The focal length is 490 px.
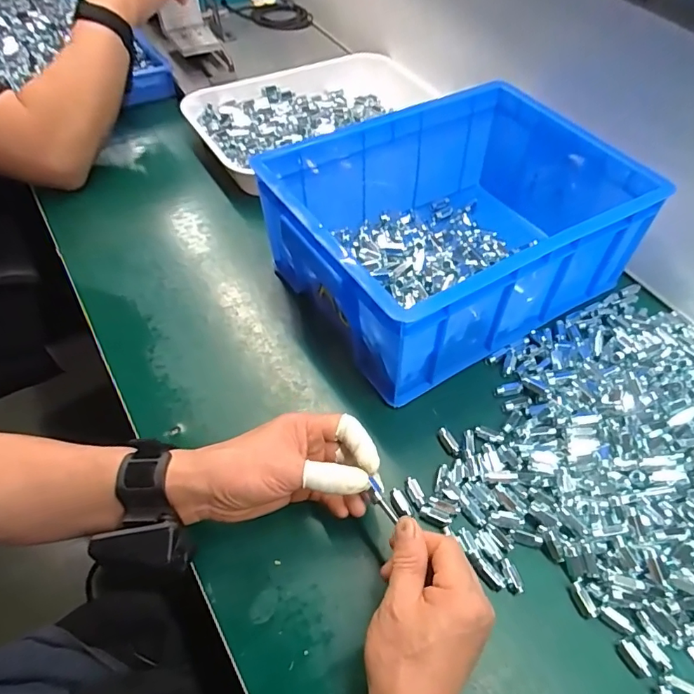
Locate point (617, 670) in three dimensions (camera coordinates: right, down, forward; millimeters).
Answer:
(200, 239, 312)

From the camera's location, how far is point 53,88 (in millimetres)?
642

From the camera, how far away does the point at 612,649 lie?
1.053ft

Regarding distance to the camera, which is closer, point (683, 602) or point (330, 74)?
point (683, 602)

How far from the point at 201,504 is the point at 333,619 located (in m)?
0.13

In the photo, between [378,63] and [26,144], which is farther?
[378,63]

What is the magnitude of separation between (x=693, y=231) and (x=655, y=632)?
415mm

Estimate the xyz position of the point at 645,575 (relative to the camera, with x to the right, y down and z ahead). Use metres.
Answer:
(0.228, 0.174, 0.332)

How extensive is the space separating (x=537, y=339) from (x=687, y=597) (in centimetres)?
27.1

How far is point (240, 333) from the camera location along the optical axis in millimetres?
538

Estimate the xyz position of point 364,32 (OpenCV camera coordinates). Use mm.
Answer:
(39, -577, 1016)

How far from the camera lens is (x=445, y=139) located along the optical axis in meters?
0.62

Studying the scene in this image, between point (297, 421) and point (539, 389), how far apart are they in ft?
0.80

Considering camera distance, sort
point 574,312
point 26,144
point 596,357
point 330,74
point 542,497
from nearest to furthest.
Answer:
point 542,497
point 596,357
point 574,312
point 26,144
point 330,74

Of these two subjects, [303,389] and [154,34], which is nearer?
[303,389]

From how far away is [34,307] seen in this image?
0.85 metres

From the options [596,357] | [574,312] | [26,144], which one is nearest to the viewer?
[596,357]

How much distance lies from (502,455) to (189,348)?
333 millimetres

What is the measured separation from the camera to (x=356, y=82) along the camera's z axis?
83.6 centimetres

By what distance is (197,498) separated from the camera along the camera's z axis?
0.34m

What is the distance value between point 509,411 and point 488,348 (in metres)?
0.08

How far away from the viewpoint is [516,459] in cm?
42.0

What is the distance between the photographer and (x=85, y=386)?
1.02m
